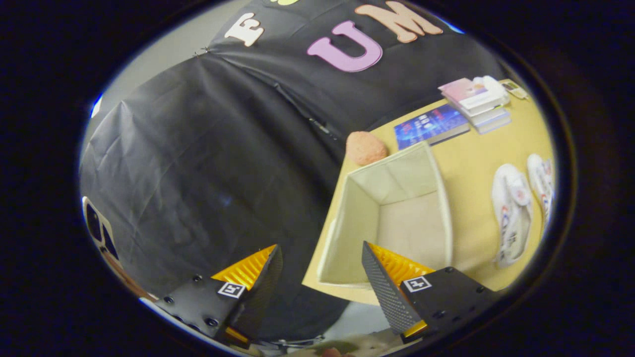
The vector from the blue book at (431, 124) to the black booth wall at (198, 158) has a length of 86.7 cm.
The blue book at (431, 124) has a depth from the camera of 43.2 cm.
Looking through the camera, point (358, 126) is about 88.9 cm away.
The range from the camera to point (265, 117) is 73.0 cm.
